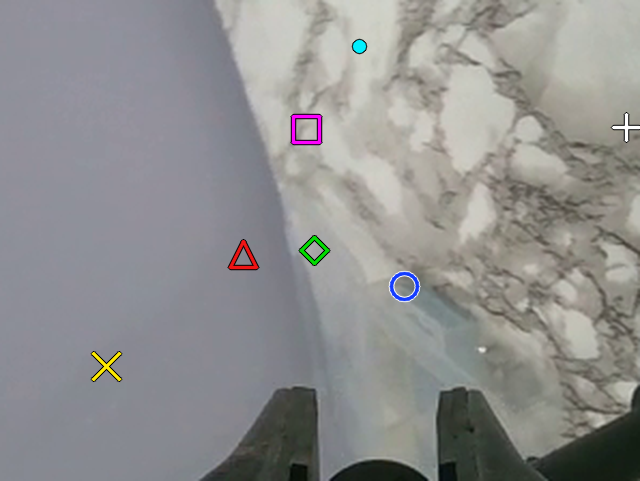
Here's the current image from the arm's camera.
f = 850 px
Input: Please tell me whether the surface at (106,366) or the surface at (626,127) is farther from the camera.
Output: the surface at (106,366)
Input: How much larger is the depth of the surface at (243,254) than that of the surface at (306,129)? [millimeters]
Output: about 115 millimeters
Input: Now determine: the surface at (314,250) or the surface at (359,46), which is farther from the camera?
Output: the surface at (314,250)
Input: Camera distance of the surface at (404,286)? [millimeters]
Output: about 424 millimeters
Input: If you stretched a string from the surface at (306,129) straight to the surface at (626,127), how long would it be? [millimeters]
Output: about 276 millimeters
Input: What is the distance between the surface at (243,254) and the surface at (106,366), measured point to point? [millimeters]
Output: about 124 millimeters
